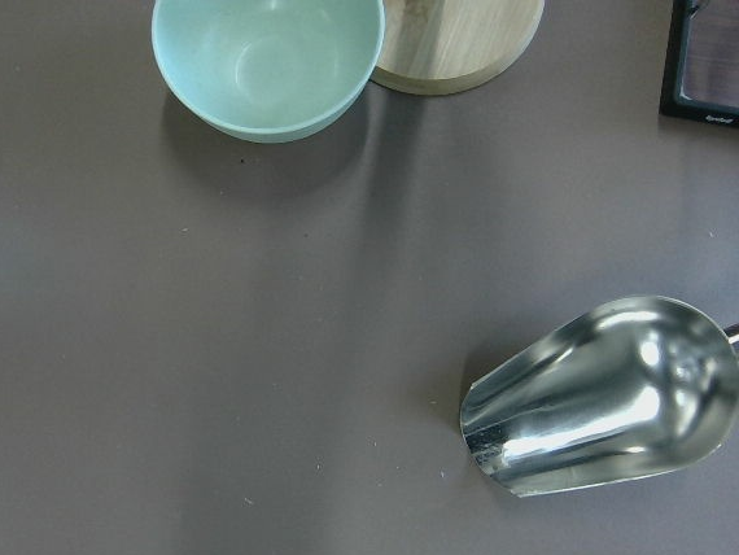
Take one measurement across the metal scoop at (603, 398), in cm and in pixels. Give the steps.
Real span ≈ 9.8 cm
Edge pixels: (589, 312), (618, 481)
Span in pixels = √((618 - 589)² + (481 - 312)²) = 171 px
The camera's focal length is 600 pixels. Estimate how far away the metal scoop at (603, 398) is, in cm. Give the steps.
Distance = focal length · real span / span in pixels = 600 · 9.8 / 171 = 34.4 cm
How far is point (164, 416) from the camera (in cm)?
37.4
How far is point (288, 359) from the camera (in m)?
0.38
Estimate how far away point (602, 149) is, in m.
0.39
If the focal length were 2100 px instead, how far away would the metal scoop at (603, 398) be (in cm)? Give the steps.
Distance = focal length · real span / span in pixels = 2100 · 9.8 / 171 = 120.4 cm
